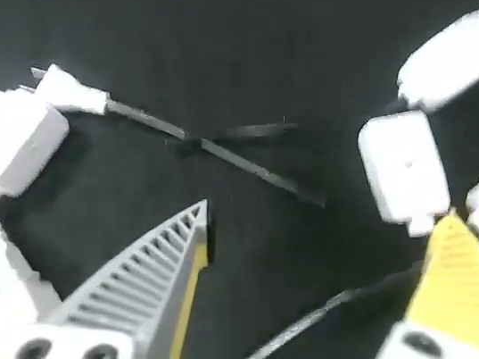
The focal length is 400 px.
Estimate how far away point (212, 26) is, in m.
0.258
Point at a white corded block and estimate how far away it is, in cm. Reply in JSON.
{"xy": [396, 144], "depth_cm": 20.5}
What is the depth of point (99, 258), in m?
0.212
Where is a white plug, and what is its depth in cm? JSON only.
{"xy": [459, 55], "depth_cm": 22.0}
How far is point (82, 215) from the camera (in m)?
0.220
